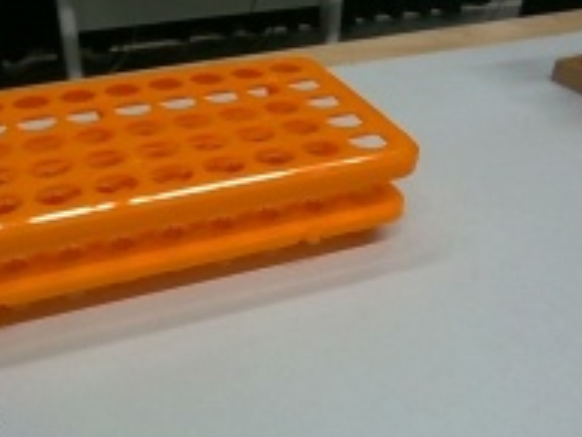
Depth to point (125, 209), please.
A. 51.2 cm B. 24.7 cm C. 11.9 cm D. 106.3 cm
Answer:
B
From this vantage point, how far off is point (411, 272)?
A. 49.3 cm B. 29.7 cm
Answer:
B
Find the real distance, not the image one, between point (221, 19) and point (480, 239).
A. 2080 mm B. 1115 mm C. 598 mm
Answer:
A
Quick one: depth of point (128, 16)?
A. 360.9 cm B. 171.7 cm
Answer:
B
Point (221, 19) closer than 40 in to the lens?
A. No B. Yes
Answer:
A
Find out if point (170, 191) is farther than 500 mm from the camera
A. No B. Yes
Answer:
A
